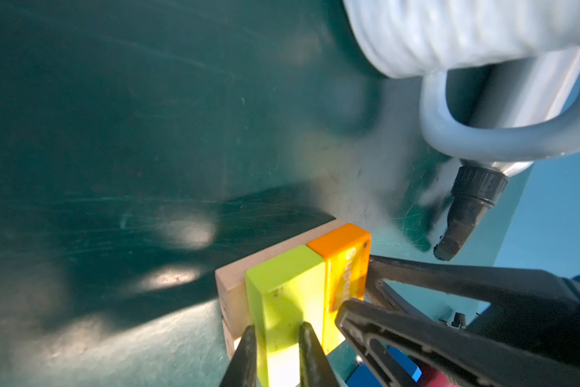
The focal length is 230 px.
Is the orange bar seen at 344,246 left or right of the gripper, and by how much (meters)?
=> Right: 0.031 meters
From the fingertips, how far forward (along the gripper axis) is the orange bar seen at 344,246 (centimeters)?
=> Approximately 2.1 centimeters
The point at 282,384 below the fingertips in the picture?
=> Yes
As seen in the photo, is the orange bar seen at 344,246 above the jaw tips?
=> Yes
